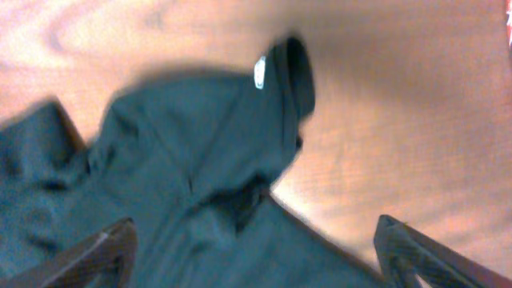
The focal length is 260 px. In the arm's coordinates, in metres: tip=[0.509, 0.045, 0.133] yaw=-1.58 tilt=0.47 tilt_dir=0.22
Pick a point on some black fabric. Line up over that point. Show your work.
Black fabric: pixel (184, 161)
Going straight down, the gripper lands at: (272, 185)
Error right in the image ≈ -0.082 m
Error up in the image ≈ 0.021 m
Image right, in the arm's axes = (cos(yaw), sin(yaw)) = (cos(-1.58), sin(-1.58)) = (-0.009, -1.000)
Image up, in the arm's axes = (-sin(yaw), cos(yaw)) = (1.000, -0.009)
Move = error right × image right + error up × image up = -0.082 × (-0.009, -1.000) + 0.021 × (1.000, -0.009) = (0.022, 0.082) m
New position = tip + move = (0.509, 0.045) + (0.022, 0.082) = (0.531, 0.127) m
Length of the move = √(0.022² + 0.082²) = 0.085 m
Already lined up (within 0.02 m)? 0.085 ≥ 0.02, so no
